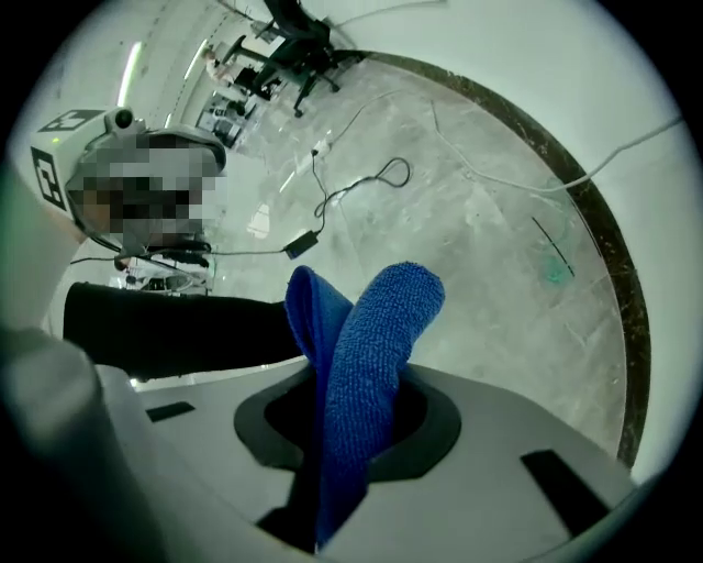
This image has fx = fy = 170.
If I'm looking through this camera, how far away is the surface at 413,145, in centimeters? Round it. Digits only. 45
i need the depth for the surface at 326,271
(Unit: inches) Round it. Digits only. 25
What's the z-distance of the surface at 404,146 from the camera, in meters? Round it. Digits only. 0.47
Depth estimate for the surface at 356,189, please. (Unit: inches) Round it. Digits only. 23
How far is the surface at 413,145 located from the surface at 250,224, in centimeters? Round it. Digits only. 128
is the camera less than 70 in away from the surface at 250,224 yes
